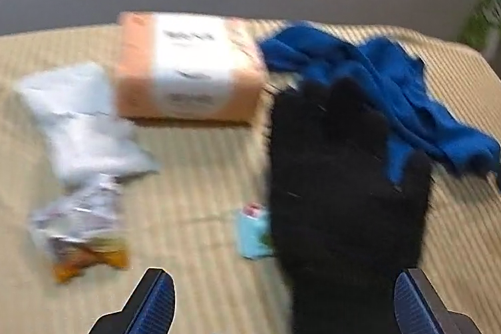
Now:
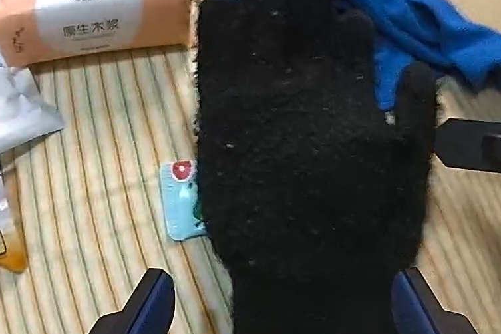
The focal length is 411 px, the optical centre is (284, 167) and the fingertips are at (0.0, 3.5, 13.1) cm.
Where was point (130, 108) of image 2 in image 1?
[211, 163]
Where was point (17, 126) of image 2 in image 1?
[122, 161]
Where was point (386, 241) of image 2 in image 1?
[393, 268]
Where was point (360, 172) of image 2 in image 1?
[378, 220]
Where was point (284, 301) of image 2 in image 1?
[328, 300]
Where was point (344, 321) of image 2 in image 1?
[367, 317]
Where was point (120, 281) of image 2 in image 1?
[204, 282]
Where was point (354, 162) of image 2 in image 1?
[375, 213]
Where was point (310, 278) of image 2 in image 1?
[344, 287]
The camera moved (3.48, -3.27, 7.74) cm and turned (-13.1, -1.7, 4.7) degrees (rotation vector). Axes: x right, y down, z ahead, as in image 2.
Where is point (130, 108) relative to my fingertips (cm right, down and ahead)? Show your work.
Same point in image 1: (211, 163)
Lens distortion: too large to triangulate
Depth by eye: about 20.0 cm
Right of the camera: about -7.9 cm
Down from the camera: about -3.1 cm
Offset = (right, down, depth) - fingertips = (-7.9, -3.1, 20.0) - (0.0, 3.5, 13.1) = (-7.9, -6.6, 6.9) cm
Between the fingers? no
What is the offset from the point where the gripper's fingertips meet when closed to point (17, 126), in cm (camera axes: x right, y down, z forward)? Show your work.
Same point in image 1: (122, 161)
Lens distortion: too large to triangulate
Depth by eye: about 17.1 cm
Right of the camera: about -13.2 cm
Down from the camera: about -2.1 cm
Offset = (right, down, depth) - fingertips = (-13.2, -2.1, 17.1) - (0.0, 3.5, 13.1) = (-13.2, -5.6, 4.0) cm
Between the fingers? no
